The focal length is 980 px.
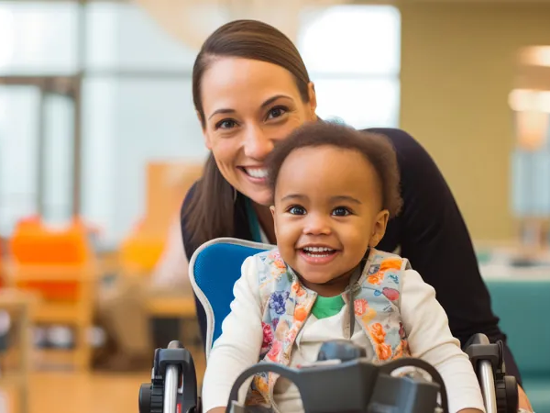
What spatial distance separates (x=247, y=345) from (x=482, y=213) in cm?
989

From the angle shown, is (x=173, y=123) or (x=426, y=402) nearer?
(x=426, y=402)

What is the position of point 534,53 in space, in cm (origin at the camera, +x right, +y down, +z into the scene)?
(293, -172, 1108)

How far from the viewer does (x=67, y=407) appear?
19.2ft

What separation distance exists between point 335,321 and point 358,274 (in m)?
0.09

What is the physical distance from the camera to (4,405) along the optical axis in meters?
6.11

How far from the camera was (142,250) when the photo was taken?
830cm

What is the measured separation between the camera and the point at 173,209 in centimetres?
863

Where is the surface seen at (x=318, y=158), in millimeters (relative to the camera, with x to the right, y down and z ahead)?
(62, -69, 1401)

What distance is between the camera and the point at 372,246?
1502 mm

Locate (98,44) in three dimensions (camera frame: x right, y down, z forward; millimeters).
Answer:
(-2024, -1855, 11235)

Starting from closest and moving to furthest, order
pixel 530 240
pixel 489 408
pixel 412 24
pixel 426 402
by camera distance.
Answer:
pixel 426 402 < pixel 489 408 < pixel 530 240 < pixel 412 24

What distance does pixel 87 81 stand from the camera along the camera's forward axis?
1124 centimetres

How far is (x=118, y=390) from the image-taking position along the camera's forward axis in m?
6.47

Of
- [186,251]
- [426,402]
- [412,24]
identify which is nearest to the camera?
[426,402]

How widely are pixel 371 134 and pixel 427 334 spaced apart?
1.02 feet

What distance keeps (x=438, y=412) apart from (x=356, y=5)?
10242 millimetres

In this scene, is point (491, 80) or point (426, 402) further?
point (491, 80)

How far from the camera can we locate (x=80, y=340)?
7.66 meters

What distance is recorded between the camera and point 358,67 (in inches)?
436

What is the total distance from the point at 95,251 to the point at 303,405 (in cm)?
826

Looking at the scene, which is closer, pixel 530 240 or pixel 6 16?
pixel 530 240

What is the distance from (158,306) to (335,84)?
4.56 meters
